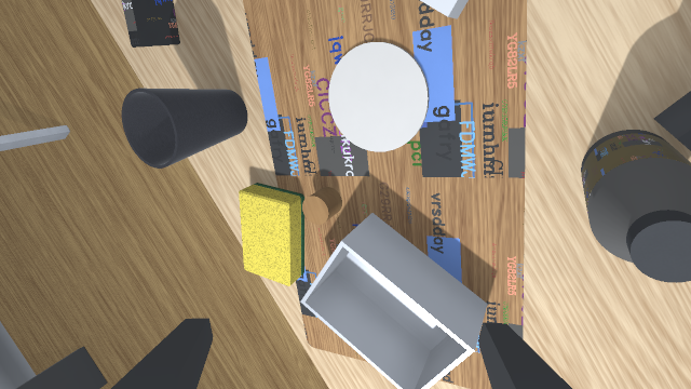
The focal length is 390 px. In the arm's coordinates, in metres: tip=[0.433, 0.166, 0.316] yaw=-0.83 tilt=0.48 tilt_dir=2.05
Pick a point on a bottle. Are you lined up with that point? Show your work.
Bottle: at (640, 202)
Going straight down, the gripper lands at: (485, 142)
Error right in the image ≈ 0.089 m
Error up in the image ≈ 0.005 m, ignoring height (the point only appears below the landing spot because of the viewpoint)
Image right, in the arm's axes = (cos(yaw), sin(yaw)) = (cos(-0.83), sin(-0.83)) = (0.675, -0.738)
Image up, in the arm's axes = (-sin(yaw), cos(yaw)) = (0.738, 0.675)
Move = error right · image right + error up · image up = 0.089 · (0.675, -0.738) + 0.005 · (0.738, 0.675) = (0.064, -0.062) m
New position = tip + move = (0.433, 0.166) + (0.064, -0.062) = (0.497, 0.104) m
Length of the move = √(0.064² + (-0.062)²) = 0.089 m
Lined up (within 0.02 m)? 0.089 ≥ 0.02, so no
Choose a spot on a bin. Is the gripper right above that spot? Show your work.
Bin: at (389, 314)
Going straight down, the gripper lands at: (485, 142)
Error right in the image ≈ -0.073 m
Error up in the image ≈ -0.201 m
Image right, in the arm's axes = (cos(yaw), sin(yaw)) = (cos(-0.83), sin(-0.83)) = (0.675, -0.738)
Image up, in the arm's axes = (-sin(yaw), cos(yaw)) = (0.738, 0.675)
Move = error right · image right + error up · image up = -0.073 · (0.675, -0.738) + (-0.201) · (0.738, 0.675) = (-0.198, -0.082) m
New position = tip + move = (0.433, 0.166) + (-0.198, -0.082) = (0.235, 0.084) m
Length of the move = √((-0.198)² + (-0.082)²) = 0.214 m
Lined up (within 0.02 m)? 0.214 ≥ 0.02, so no
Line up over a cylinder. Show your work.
Cylinder: at (322, 205)
Going straight down, the gripper lands at: (485, 142)
Error right in the image ≈ -0.141 m
Error up in the image ≈ -0.074 m
Image right, in the arm's axes = (cos(yaw), sin(yaw)) = (cos(-0.83), sin(-0.83)) = (0.675, -0.738)
Image up, in the arm's axes = (-sin(yaw), cos(yaw)) = (0.738, 0.675)
Move = error right · image right + error up · image up = -0.141 · (0.675, -0.738) + (-0.074) · (0.738, 0.675) = (-0.150, 0.054) m
New position = tip + move = (0.433, 0.166) + (-0.150, 0.054) = (0.283, 0.220) m
Length of the move = √((-0.150)² + 0.054²) = 0.159 m
Already lined up (within 0.02 m)? 0.159 ≥ 0.02, so no
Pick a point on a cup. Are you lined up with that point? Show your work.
Cup: at (189, 118)
Going straight down, the gripper lands at: (485, 142)
Error right in the image ≈ -0.246 m
Error up in the image ≈ 0.011 m
Image right, in the arm's axes = (cos(yaw), sin(yaw)) = (cos(-0.83), sin(-0.83)) = (0.675, -0.738)
Image up, in the arm's axes = (-sin(yaw), cos(yaw)) = (0.738, 0.675)
Move = error right · image right + error up · image up = -0.246 · (0.675, -0.738) + 0.011 · (0.738, 0.675) = (-0.158, 0.189) m
New position = tip + move = (0.433, 0.166) + (-0.158, 0.189) = (0.275, 0.355) m
Length of the move = √((-0.158)² + 0.189²) = 0.246 m
Lined up (within 0.02 m)? 0.246 ≥ 0.02, so no
